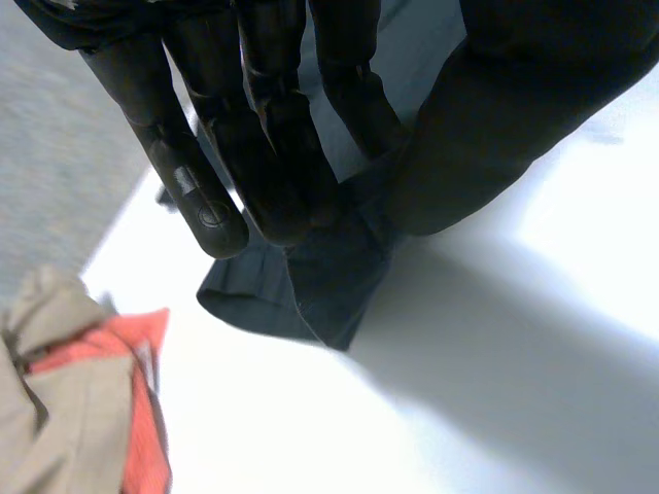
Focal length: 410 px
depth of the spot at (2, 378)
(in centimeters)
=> 32.9
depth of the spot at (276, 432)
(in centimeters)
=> 24.7
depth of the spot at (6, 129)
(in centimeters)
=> 57.6
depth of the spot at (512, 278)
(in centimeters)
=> 22.2
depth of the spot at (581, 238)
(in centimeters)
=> 21.3
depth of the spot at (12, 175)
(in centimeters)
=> 59.3
